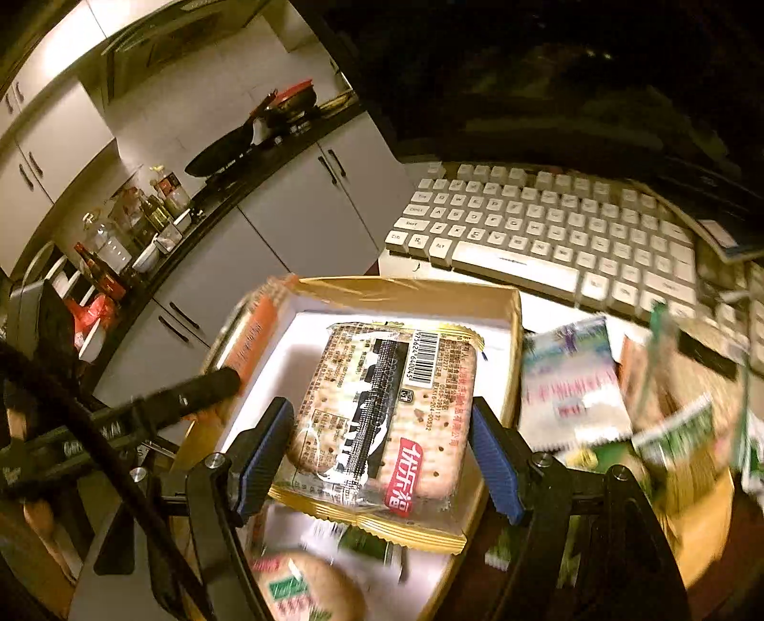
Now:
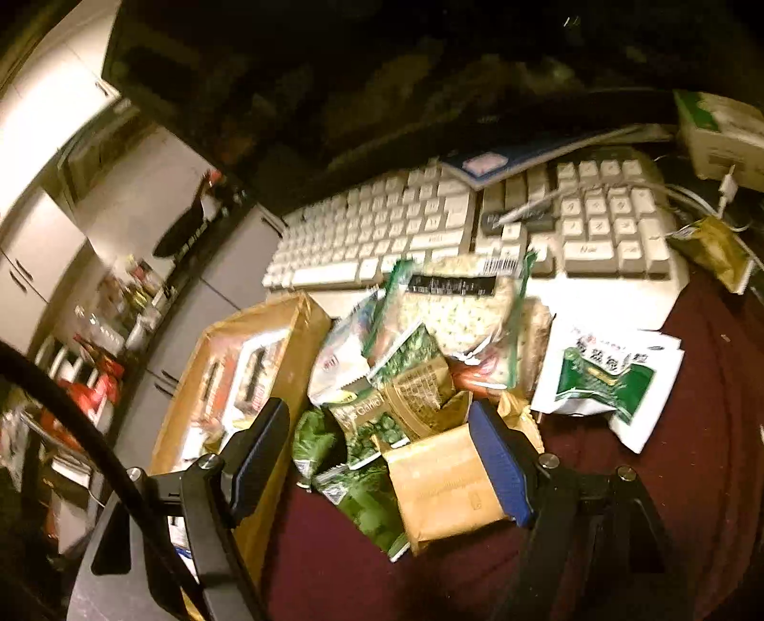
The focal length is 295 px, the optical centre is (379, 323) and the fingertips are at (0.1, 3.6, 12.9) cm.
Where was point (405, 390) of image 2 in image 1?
[693, 471]
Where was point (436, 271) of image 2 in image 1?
[694, 334]
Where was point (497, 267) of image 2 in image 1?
[736, 354]
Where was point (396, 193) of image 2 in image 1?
[611, 205]
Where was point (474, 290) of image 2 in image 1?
[724, 370]
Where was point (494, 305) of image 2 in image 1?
[737, 394]
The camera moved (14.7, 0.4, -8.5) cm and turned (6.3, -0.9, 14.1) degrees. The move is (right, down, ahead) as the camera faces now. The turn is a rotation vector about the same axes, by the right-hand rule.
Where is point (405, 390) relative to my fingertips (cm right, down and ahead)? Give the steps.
Match in image 1: (693, 471)
Lens distortion: too large to triangulate
Depth ≈ 13.9 cm
Right of the camera = (x − centre x) × depth ÷ focal length = (405 − 379) × 13.9 ÷ 295 = 1.2 cm
Down from the camera = (y − centre y) × depth ÷ focal length = (390 − 323) × 13.9 ÷ 295 = 3.2 cm
Offset = (right, down, depth) − fingertips = (1.2, 3.2, 13.9) − (0.1, 3.6, 12.9) = (1.1, -0.4, 1.0) cm
Is that point where the fingertips would close? maybe
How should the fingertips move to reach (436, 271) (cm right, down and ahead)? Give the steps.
Match in image 1: (694, 334)
Lens distortion: too large to triangulate
Depth ≈ 17.8 cm
Right of the camera = (x − centre x) × depth ÷ focal length = (436 − 379) × 17.8 ÷ 295 = 3.4 cm
Down from the camera = (y − centre y) × depth ÷ focal length = (271 − 323) × 17.8 ÷ 295 = -3.1 cm
Offset = (right, down, depth) − fingertips = (3.4, -3.1, 17.8) − (0.1, 3.6, 12.9) = (3.3, -6.7, 4.9) cm
Is that point where the fingertips would close? no
